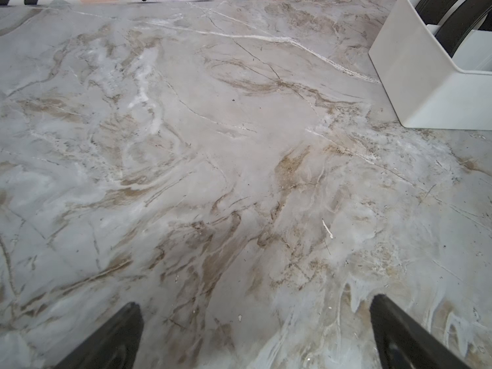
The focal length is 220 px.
the tray at pixel (449, 97) distance from viewpoint - 25.0 cm
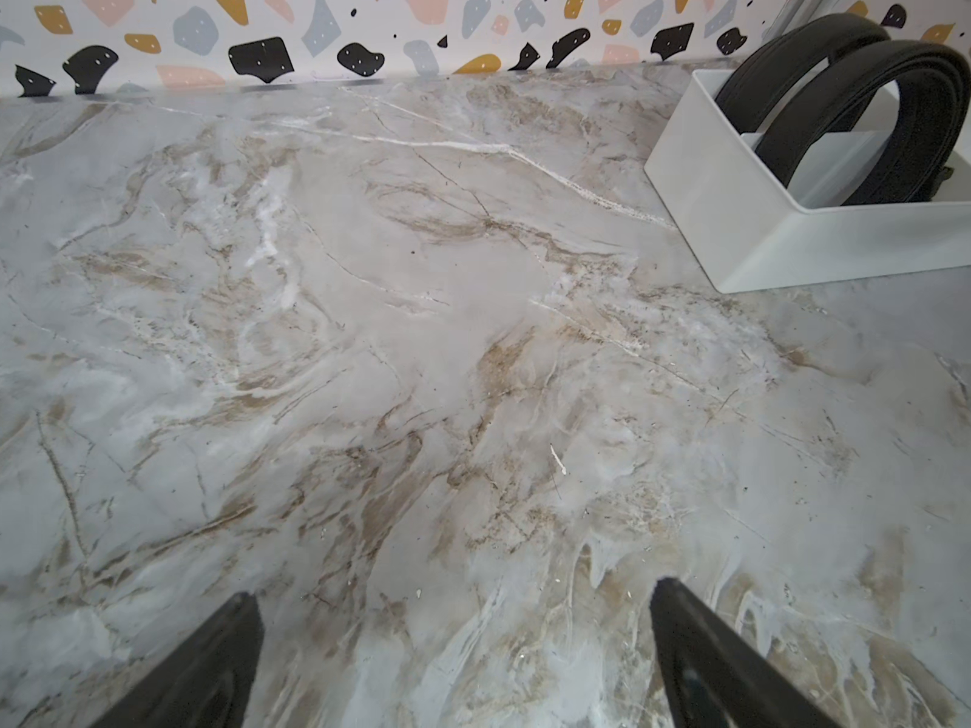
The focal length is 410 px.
the storage roll at pixel (817, 119) distance from viewpoint - 26.1 cm
